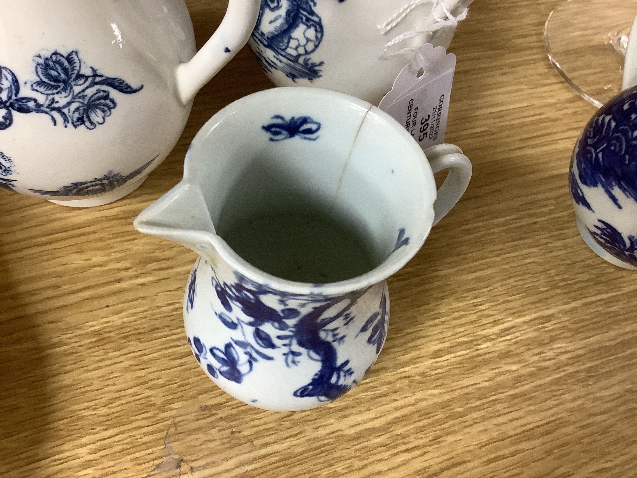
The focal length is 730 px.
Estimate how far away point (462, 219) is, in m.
0.320
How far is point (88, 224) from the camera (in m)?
0.296
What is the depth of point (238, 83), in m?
0.342
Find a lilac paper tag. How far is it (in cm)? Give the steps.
Location: (423, 95)
Endpoints: (420, 146), (432, 45)
Apparent size = √((432 − 420)² + (146 − 45)²) = 102 px
Actual size ≈ 3.7 cm
Distance from the camera = focal length × actual size / apparent size = 730 × 3.7 / 102 = 26.5 cm
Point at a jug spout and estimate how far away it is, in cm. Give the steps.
Location: (179, 218)
Endpoints: (142, 211), (213, 225)
Apparent size = √((213 − 142)² + (225 − 211)²) = 72 px
Actual size ≈ 2.1 cm
Distance from the camera = focal length × actual size / apparent size = 730 × 2.1 / 72 = 21.3 cm
